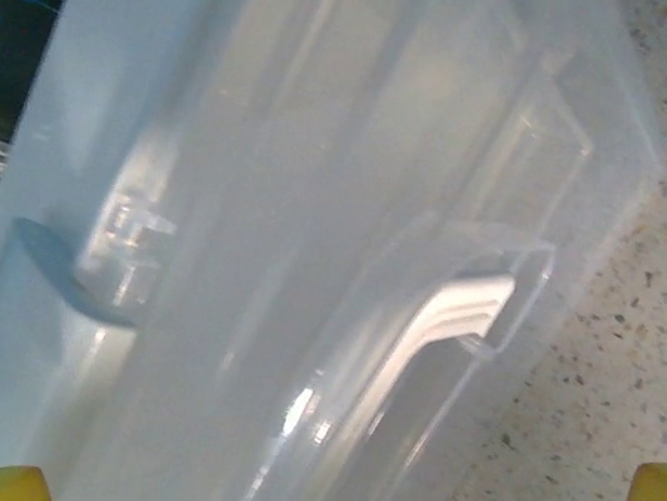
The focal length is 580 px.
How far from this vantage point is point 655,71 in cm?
20.6

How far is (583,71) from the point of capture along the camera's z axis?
227 millimetres

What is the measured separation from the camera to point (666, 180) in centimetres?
19.2

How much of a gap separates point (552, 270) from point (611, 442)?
63 mm

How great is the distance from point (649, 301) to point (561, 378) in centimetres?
3.9

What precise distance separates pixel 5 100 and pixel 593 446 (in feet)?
2.63

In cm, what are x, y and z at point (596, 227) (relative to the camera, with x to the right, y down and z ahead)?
(9.3, -0.8, 20.6)

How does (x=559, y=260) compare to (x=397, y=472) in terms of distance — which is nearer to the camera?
(x=559, y=260)

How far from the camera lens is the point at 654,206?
193 millimetres

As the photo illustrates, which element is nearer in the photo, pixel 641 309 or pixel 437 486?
pixel 641 309

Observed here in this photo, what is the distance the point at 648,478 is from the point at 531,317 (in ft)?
0.43

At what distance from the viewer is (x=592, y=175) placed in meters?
0.21

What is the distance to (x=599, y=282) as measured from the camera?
19.9cm

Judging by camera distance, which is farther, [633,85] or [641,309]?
[633,85]

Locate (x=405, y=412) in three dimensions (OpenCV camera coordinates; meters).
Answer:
(0.030, 0.068, 0.241)

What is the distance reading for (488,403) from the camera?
0.22 m

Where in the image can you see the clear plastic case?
[341,215]

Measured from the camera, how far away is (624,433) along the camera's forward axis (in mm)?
179
